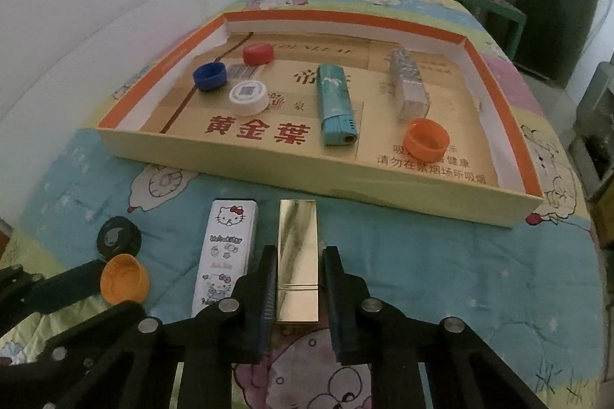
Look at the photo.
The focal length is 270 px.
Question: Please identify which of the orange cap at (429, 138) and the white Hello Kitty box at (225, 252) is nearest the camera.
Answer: white Hello Kitty box

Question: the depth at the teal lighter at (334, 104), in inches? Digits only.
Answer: 6.9

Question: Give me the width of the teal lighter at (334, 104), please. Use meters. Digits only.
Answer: 0.023

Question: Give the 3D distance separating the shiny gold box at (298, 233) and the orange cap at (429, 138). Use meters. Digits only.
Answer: 0.112

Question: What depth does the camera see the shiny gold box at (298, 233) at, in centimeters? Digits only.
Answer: 11.9

